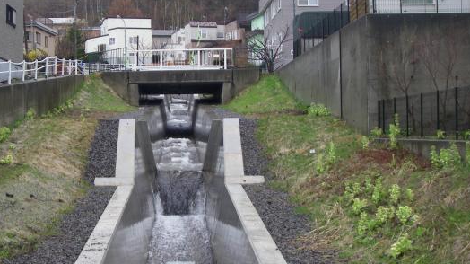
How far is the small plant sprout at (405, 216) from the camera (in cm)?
843.0
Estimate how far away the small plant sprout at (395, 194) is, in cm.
939.1
